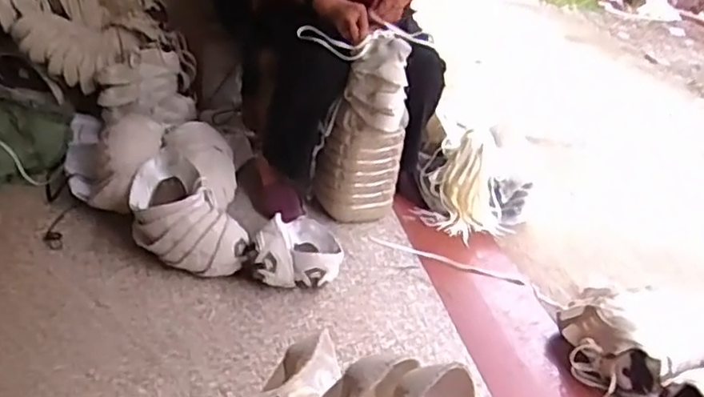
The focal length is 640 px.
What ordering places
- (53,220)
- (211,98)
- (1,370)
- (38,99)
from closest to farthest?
(1,370) → (53,220) → (38,99) → (211,98)

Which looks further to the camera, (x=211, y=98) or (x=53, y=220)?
(x=211, y=98)

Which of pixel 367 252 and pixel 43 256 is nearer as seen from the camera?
pixel 43 256

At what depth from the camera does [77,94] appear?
1788mm

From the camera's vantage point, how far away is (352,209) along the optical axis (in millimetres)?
1537

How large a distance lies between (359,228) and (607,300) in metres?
0.590

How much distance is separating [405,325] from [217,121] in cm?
89.4

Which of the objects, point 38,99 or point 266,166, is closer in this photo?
point 266,166

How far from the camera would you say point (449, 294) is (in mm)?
1391

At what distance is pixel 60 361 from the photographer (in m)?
1.091

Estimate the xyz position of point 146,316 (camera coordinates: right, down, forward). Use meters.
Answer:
(-0.389, 0.223, 1.201)

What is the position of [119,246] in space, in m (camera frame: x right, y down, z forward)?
(-0.504, 0.105, 1.380)

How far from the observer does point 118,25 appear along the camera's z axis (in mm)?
1835

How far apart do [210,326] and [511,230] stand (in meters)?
0.850

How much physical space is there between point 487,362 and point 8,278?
0.956 metres

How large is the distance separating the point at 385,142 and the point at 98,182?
0.670 m

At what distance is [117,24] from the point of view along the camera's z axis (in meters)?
1.840

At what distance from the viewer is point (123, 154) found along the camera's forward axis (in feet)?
4.727

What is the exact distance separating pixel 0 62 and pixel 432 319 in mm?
1437

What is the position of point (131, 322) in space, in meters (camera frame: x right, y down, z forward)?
(-0.411, 0.232, 1.186)

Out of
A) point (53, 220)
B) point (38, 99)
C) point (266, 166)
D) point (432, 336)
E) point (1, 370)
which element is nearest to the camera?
point (1, 370)

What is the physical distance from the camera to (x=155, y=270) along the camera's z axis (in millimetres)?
1321

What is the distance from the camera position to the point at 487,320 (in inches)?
51.70
